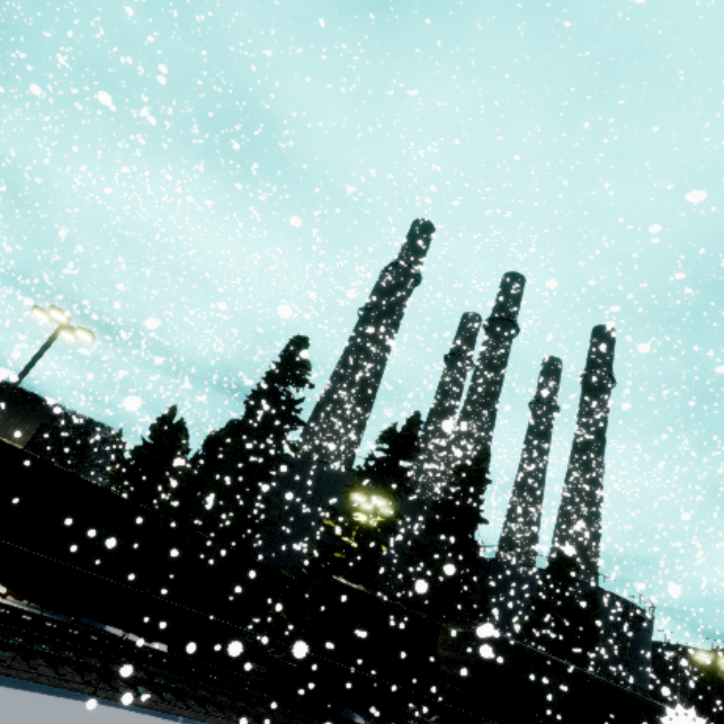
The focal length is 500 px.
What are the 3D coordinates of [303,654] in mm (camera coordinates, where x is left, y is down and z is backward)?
(568, 2936, -4993)

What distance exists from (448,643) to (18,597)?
1777 cm

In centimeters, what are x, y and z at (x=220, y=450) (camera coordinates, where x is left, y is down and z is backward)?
(873, 569, -3168)

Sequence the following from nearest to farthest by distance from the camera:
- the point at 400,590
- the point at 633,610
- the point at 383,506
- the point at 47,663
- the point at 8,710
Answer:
the point at 8,710 < the point at 47,663 < the point at 383,506 < the point at 400,590 < the point at 633,610

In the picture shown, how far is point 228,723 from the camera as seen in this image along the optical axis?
13.6 m

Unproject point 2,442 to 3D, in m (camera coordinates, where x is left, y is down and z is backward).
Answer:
(10.66, 2.49, -15.48)

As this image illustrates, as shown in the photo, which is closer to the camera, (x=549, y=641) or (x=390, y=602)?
(x=390, y=602)

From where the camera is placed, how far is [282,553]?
3284cm

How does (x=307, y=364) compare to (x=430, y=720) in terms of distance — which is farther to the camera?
(x=307, y=364)

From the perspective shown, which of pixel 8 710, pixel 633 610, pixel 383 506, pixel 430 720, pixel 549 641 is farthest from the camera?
pixel 633 610

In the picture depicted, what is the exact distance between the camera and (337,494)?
34578mm

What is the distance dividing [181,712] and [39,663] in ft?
11.8

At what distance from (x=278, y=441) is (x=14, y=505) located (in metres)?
17.9

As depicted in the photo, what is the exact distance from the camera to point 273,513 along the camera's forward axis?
103 ft

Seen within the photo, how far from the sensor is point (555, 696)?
60.9 feet

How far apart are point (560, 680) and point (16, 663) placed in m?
17.9

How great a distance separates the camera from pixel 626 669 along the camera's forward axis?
3719 centimetres

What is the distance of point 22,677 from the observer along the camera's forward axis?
423 inches

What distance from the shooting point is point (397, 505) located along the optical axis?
34923 mm

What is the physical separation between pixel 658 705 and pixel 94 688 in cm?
2115

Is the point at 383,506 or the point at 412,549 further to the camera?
the point at 412,549

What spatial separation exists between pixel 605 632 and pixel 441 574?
19260 millimetres

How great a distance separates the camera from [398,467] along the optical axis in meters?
29.0
